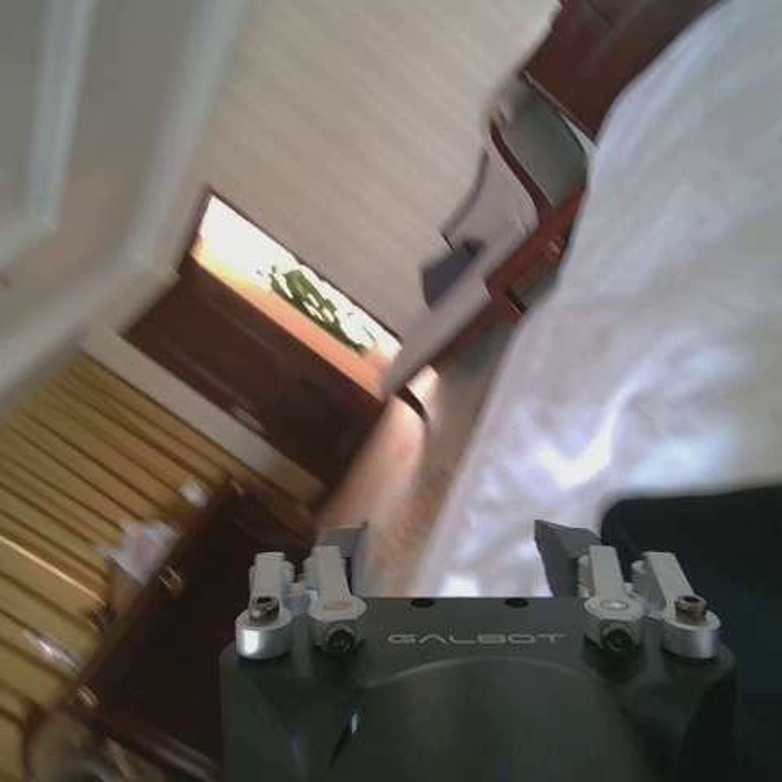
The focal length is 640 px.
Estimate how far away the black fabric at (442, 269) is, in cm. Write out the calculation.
True size ≈ 43.7 cm
Edge pixels: (422, 291), (473, 239)
Size in pixels = √((473 − 422)² + (291 − 239)²) = 73 px
Distance = focal length × true size ÷ size in pixels = 640 × 43.7 ÷ 73 = 383.1 cm
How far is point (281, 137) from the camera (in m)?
3.891
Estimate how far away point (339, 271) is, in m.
4.404
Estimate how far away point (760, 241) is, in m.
0.495
